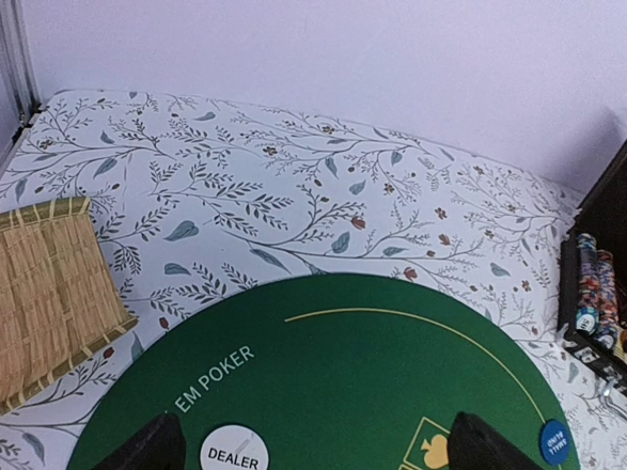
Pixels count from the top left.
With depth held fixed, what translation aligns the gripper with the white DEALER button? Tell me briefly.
Just 5.6 cm to the left and 13.6 cm down.
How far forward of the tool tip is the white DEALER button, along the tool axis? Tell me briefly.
Roughly 7.4 cm ahead of the tips.
